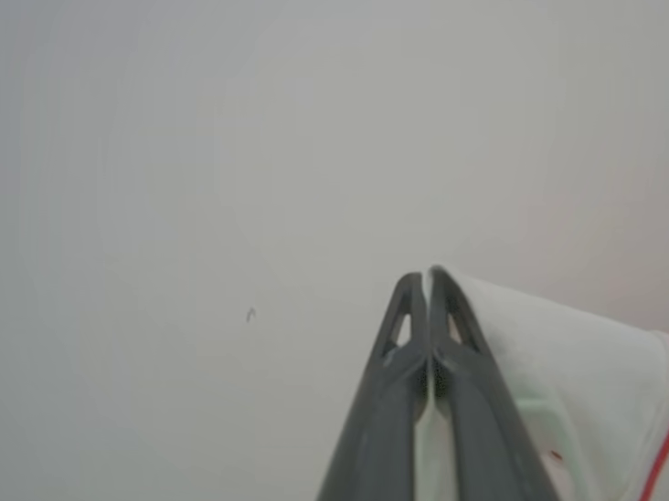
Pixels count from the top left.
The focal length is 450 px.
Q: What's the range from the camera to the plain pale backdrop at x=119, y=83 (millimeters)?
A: About 314 millimeters
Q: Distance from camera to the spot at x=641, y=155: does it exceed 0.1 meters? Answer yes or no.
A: Yes
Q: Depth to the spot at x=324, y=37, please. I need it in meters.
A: About 0.299 meters
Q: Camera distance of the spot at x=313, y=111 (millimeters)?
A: About 308 millimeters
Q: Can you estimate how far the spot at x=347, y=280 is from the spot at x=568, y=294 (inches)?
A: About 6.1 inches
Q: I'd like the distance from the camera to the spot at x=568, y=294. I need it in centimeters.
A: About 29.3 centimeters
